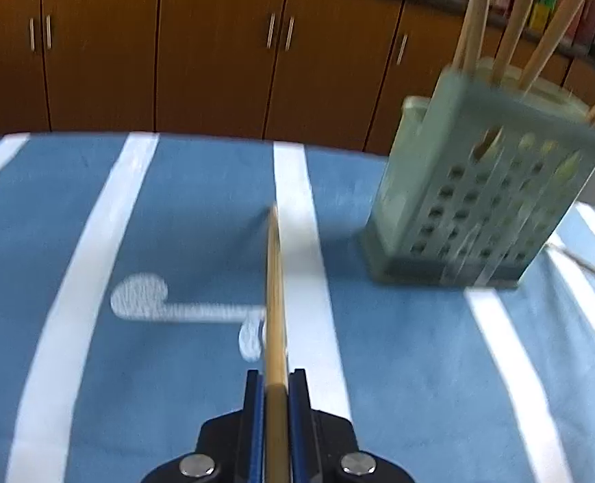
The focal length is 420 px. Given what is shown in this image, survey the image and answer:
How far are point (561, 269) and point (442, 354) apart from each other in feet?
0.646

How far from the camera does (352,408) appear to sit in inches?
7.78

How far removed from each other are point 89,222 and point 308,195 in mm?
168

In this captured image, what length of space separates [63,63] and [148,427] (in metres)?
1.356

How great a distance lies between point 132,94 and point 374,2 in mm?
840

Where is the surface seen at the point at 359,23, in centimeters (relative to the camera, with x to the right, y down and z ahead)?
(20.8, -71.5, 123.5)

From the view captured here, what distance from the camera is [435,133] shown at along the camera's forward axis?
0.681 ft

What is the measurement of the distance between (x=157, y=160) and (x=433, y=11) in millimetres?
1284

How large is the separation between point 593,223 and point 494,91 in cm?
38.5

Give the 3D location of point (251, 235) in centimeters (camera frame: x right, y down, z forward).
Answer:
(-3.1, -0.5, 28.4)

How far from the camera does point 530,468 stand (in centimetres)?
18.1

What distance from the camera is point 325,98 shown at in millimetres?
1403

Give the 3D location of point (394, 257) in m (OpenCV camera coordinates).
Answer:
(0.061, 0.010, 0.261)

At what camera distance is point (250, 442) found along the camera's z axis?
0.078 m

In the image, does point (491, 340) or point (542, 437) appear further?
point (491, 340)

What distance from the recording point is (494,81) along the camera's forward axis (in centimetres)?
18.1

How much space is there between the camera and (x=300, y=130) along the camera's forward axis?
147.2 cm

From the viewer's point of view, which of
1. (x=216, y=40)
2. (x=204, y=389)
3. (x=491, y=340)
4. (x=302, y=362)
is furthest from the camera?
(x=216, y=40)

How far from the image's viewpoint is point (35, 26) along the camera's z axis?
1.016 metres

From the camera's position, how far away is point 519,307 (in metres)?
0.283

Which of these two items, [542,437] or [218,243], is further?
[218,243]

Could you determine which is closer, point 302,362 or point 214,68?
point 302,362

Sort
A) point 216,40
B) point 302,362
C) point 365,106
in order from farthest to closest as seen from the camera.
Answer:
point 365,106 > point 216,40 > point 302,362
